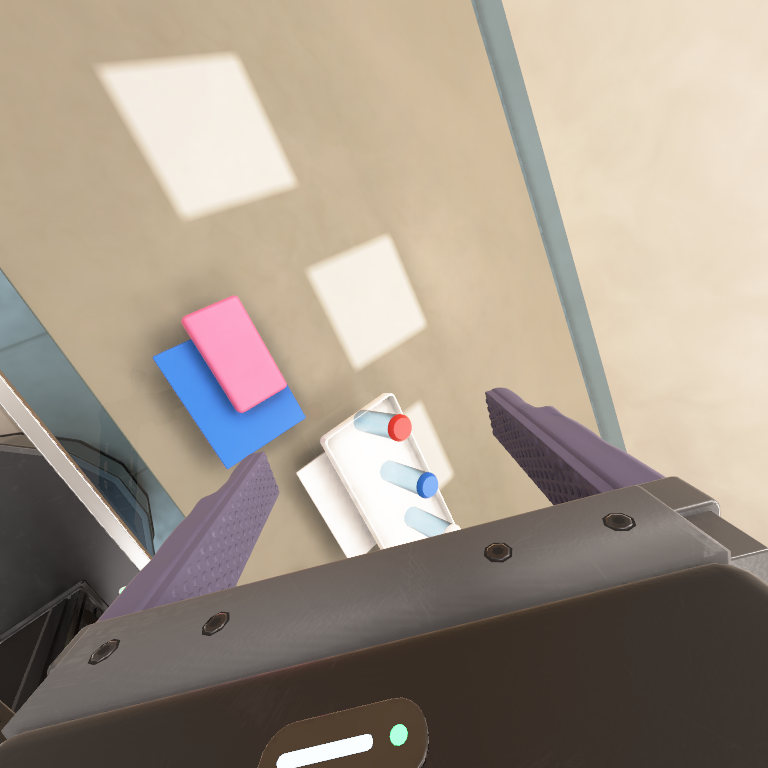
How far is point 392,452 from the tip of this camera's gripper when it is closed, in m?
0.41

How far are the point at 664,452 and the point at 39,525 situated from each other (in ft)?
9.63

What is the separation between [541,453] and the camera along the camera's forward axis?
11.9 centimetres

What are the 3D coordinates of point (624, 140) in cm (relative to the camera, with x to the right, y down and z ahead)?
(109.9, -111.2, 169.6)

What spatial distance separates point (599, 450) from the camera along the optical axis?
0.338ft

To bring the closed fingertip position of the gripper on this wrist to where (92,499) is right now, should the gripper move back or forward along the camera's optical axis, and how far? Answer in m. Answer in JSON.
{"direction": "forward", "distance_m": 0.203}

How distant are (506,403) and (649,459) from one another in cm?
287.1

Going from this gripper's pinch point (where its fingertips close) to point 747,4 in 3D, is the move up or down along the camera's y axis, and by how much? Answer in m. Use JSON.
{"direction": "up", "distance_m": 1.328}

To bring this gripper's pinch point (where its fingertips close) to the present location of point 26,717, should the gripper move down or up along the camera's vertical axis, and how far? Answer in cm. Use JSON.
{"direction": "down", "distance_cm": 2.2}

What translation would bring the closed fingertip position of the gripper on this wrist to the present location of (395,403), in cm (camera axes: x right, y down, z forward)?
(2.0, 0.0, 38.3)

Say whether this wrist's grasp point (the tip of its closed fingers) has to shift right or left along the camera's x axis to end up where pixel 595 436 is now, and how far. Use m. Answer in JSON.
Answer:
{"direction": "right", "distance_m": 0.066}

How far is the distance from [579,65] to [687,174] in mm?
689

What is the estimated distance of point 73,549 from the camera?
0.84 meters

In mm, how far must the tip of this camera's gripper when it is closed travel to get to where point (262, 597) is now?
118

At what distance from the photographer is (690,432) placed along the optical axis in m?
2.15

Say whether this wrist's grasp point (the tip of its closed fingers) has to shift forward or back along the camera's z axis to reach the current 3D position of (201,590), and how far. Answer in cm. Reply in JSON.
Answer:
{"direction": "back", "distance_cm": 7.5}

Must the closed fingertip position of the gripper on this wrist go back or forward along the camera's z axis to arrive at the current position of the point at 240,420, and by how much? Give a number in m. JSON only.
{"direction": "forward", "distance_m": 0.289}

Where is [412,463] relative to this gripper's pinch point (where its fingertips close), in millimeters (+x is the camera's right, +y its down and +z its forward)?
(49, 100, 421)

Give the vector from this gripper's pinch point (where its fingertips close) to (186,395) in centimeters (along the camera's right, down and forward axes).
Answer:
(-23.1, -1.6, 25.5)

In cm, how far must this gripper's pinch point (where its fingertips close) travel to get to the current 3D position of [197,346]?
33.4
